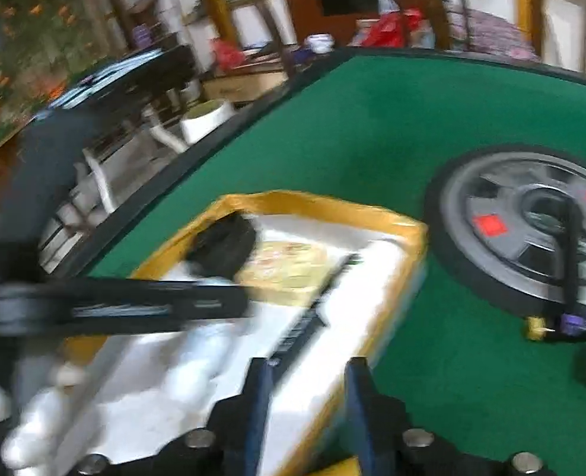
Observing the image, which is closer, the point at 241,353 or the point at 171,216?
the point at 241,353

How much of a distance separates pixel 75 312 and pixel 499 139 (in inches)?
15.85

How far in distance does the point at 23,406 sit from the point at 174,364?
0.11 metres

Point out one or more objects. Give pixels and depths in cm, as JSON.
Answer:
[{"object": "green felt table", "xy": [406, 120], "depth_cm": 40.9}, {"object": "round grey weight plate", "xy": [542, 233], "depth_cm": 23.4}]

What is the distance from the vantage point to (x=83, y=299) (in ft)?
0.38

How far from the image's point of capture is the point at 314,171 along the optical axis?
369 millimetres

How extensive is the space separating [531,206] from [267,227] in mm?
221

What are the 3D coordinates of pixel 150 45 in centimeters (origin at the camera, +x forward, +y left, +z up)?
(277.1, 128.0, 174.2)

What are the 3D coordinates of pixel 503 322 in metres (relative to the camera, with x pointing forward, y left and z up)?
(0.195, -0.131, -0.050)

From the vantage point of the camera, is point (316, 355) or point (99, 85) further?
point (99, 85)

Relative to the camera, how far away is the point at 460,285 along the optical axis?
22.5cm

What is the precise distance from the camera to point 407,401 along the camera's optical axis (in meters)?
0.18

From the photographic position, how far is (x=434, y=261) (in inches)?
9.66

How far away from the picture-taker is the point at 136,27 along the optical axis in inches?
104.85

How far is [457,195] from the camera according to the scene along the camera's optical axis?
0.29m

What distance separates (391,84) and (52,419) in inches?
22.10

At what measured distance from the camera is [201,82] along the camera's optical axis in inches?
101.28

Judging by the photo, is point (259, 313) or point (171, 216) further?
point (171, 216)
